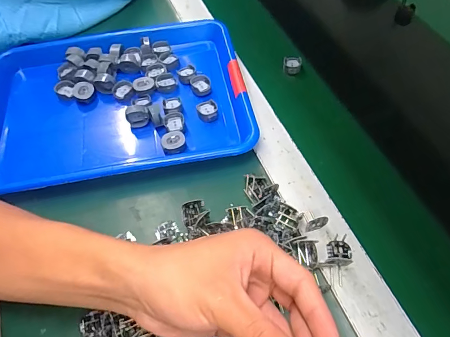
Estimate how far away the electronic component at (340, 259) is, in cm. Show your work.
Endpoints: (342, 236), (342, 286)
Real span ≈ 4.8 cm
Span in pixels = 286 - 236 = 50 px
Focal length ≈ 360 px
Depth = focal length · real span / span in pixels = 360 · 4.8 / 50 = 34.6 cm
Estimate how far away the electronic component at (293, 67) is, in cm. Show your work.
Endpoints: (283, 65), (302, 65)
Real span ≈ 2.7 cm
Span in pixels = 302 - 283 = 19 px
Depth = focal length · real span / span in pixels = 360 · 2.7 / 19 = 51.2 cm
